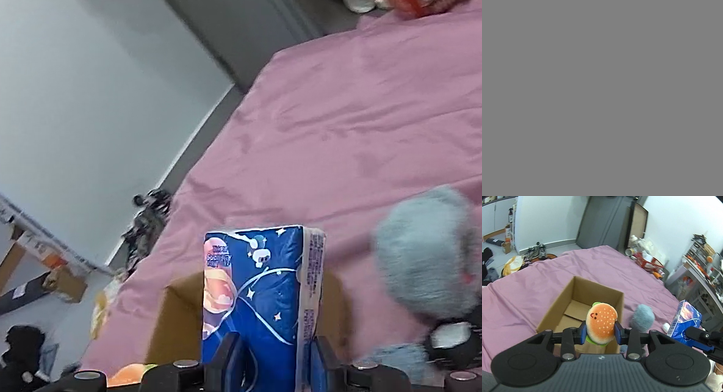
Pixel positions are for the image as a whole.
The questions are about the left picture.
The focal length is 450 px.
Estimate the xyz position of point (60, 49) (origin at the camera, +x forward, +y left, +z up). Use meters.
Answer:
(1.408, 0.615, 0.500)

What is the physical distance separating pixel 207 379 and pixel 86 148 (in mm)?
1524

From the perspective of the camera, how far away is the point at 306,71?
69.4 cm

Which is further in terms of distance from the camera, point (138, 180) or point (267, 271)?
point (138, 180)

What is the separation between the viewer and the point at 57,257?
1882mm

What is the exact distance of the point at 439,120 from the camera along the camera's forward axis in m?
0.449

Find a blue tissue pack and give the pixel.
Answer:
(265, 315)

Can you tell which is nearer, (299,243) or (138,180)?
(299,243)

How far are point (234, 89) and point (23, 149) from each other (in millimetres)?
907

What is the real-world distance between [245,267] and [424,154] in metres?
0.355

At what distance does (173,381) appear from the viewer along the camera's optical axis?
8.5 centimetres

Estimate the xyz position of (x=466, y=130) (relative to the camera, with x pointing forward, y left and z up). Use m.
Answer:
(0.418, -0.226, 0.070)

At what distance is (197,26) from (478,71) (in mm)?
1423

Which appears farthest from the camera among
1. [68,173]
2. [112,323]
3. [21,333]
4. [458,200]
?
[21,333]

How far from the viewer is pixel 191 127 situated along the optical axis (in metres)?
1.778

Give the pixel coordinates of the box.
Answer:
(174, 315)

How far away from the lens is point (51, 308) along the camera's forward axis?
5.849 ft

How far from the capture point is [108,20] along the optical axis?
150.7 cm

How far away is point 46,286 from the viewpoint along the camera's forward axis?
1693 mm
